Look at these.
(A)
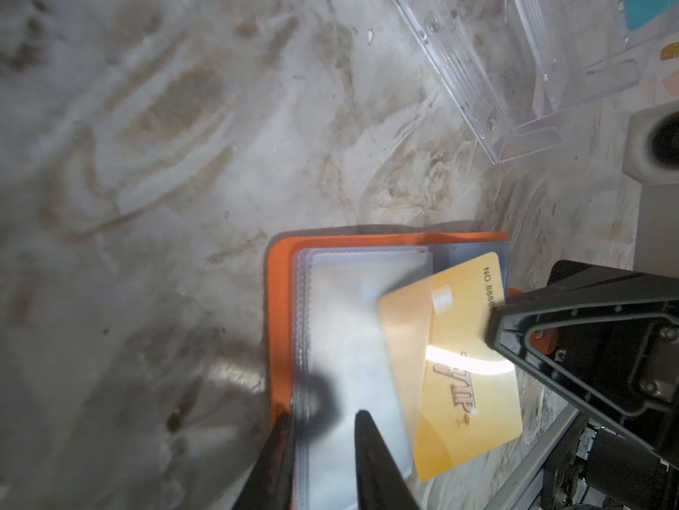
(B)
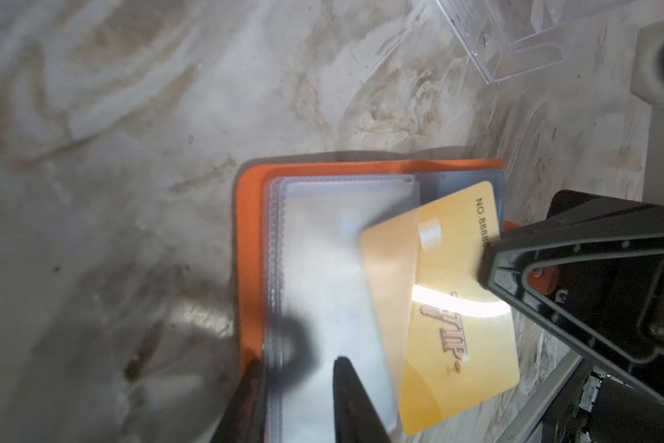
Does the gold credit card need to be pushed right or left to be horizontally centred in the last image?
left
